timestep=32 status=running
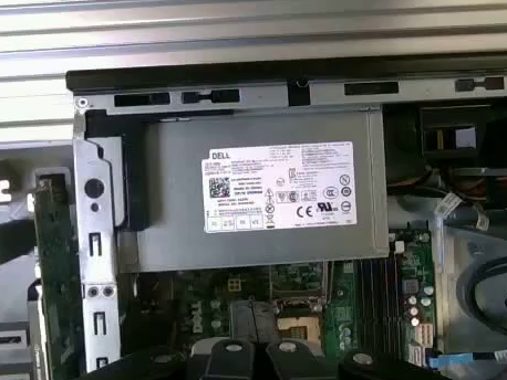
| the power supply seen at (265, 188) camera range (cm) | 22.4 |
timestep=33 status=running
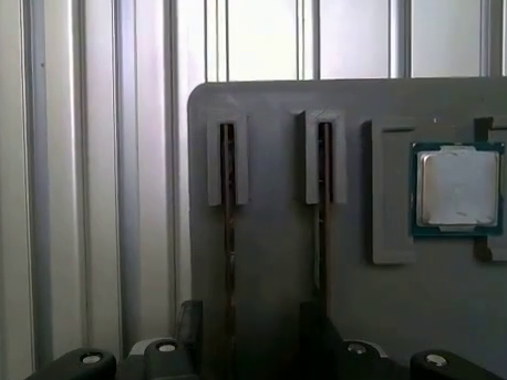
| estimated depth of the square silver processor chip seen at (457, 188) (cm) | 17.6 |
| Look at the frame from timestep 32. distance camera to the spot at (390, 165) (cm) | 38.6 |
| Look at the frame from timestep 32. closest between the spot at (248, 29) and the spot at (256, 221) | spot at (256, 221) |
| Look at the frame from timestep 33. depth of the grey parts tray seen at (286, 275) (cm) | 18.6 |
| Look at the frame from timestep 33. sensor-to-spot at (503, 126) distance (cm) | 17.8 |
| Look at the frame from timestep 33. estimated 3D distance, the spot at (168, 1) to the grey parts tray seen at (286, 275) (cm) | 12.7 |
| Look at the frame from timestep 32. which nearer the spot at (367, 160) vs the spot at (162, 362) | spot at (162, 362) |
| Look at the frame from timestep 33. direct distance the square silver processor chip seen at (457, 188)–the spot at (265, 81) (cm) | 8.7 |
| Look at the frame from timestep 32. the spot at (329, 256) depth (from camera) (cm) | 22.9 |
